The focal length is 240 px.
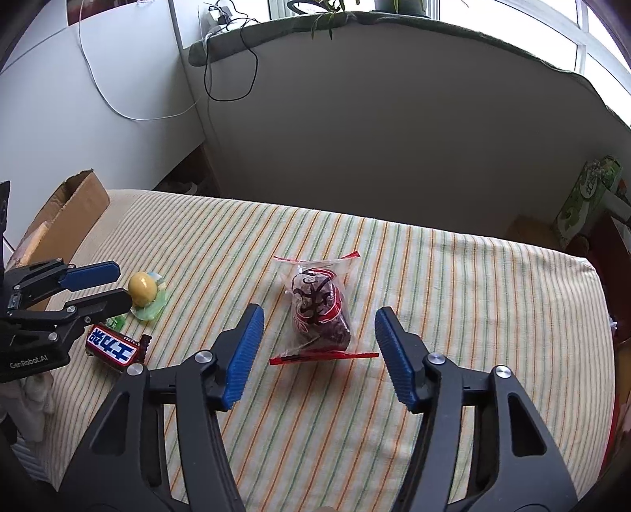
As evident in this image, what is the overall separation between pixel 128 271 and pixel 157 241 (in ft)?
0.140

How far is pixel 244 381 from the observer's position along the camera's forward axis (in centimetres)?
7.9

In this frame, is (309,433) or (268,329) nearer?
(309,433)

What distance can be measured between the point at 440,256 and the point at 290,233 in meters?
0.118

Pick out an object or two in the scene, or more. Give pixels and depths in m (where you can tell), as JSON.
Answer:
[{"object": "desk", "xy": [454, 276], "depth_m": 0.152}, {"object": "open brown cardboard box", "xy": [75, 205]}]

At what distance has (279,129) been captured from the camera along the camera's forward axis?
0.551m

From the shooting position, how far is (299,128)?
0.536 meters

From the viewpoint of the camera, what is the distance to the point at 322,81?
0.431 meters

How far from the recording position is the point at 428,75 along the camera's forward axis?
0.349 meters

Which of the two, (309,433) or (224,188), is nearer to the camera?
(309,433)

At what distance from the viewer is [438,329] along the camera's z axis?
13.2cm

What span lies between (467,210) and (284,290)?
0.595 m

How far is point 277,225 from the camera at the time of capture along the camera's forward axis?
0.655 feet

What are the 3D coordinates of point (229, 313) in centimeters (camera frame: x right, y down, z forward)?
(-5.9, 4.4, 15.3)

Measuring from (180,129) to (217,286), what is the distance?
61.0 centimetres

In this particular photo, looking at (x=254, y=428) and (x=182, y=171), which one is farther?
(x=182, y=171)

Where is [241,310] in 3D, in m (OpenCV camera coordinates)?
(-0.050, 0.041, 0.154)

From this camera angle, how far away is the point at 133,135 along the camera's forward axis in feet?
1.342
